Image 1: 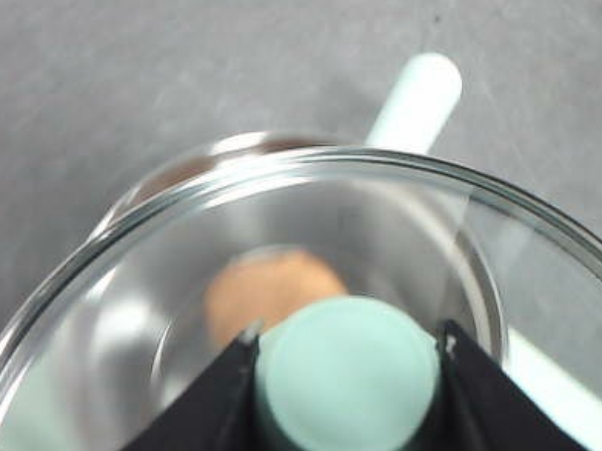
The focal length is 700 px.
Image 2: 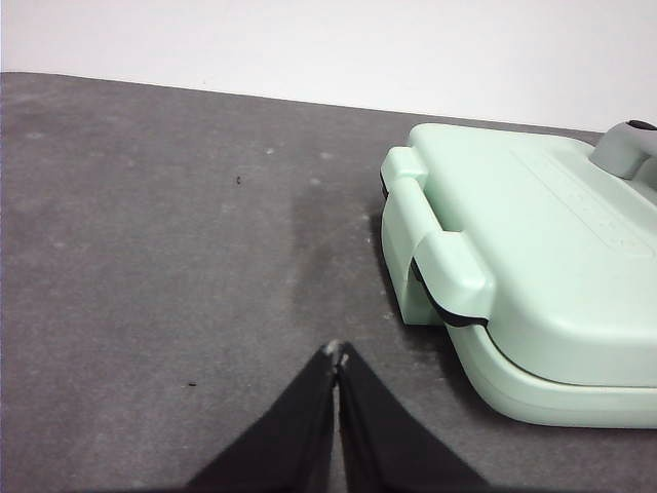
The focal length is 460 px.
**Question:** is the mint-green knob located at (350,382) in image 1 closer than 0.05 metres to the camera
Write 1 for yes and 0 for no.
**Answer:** 0

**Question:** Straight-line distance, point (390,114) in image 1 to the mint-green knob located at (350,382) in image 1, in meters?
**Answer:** 0.236 metres.

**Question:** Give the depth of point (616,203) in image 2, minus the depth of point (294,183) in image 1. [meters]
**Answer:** 0.115 metres.

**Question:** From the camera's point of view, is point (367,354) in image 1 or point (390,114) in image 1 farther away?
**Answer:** Point (390,114) in image 1.

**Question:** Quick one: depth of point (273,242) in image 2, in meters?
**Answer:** 0.373 metres.

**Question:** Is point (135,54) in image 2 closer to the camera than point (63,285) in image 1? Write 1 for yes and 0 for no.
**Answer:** 0

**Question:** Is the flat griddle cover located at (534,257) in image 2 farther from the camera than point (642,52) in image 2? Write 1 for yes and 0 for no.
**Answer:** 0

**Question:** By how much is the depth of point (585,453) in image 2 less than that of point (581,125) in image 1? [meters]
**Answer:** 0.219 metres.

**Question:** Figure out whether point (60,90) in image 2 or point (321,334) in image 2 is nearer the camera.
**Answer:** Point (321,334) in image 2.

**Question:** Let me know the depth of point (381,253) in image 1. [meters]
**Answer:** 0.182 metres.

